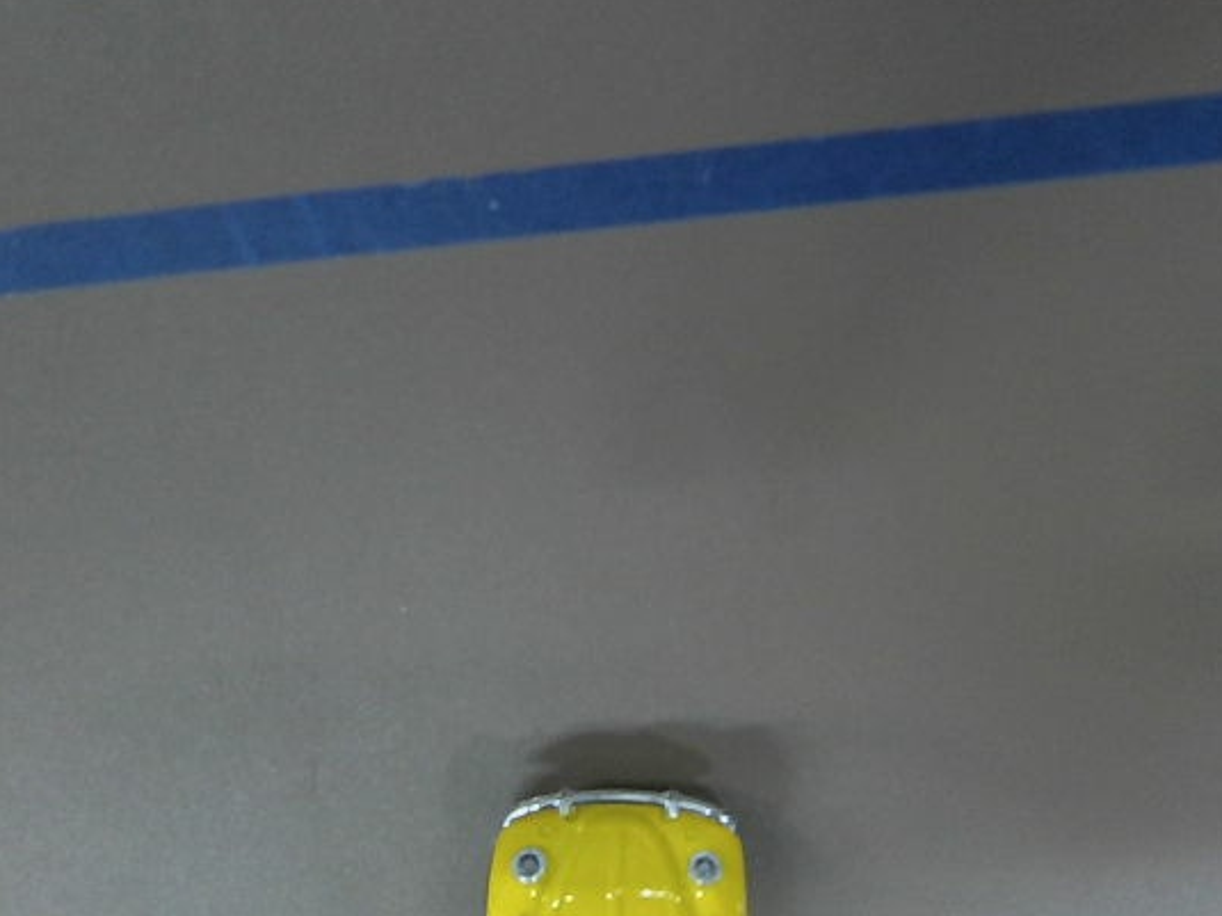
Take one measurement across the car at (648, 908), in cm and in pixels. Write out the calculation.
Physical size ≈ 4.7 cm
Edges: (487, 908), (745, 908)
Size in pixels = 745 − 487 = 258 px
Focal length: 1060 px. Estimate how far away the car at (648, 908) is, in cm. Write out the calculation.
Depth = focal length × physical size / size in pixels = 1060 × 4.7 / 258 = 19.3 cm
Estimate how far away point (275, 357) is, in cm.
17.5
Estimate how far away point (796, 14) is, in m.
0.156
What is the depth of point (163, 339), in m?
0.174
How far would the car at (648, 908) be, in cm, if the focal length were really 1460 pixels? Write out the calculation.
Depth = focal length × physical size / size in pixels = 1460 × 4.7 / 258 = 26.6 cm
